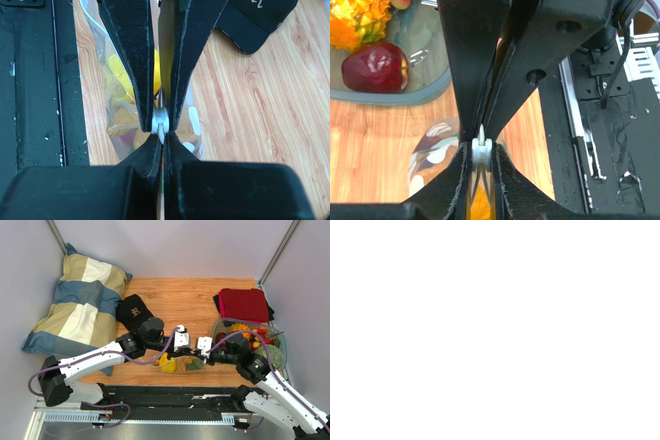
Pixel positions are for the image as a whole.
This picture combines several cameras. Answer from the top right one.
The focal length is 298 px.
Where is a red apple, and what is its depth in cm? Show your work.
Location: (374, 68)
Endpoints: (342, 67), (408, 67)
Size in the image = 408 − 342 = 66 px
True size ≈ 8.6 cm
Distance = focal length × true size ÷ size in the image = 298 × 8.6 ÷ 66 = 38.8 cm
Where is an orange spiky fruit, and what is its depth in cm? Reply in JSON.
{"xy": [348, 9], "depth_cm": 38.0}
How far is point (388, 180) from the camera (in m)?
0.393
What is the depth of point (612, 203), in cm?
35.3
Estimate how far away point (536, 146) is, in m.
0.391
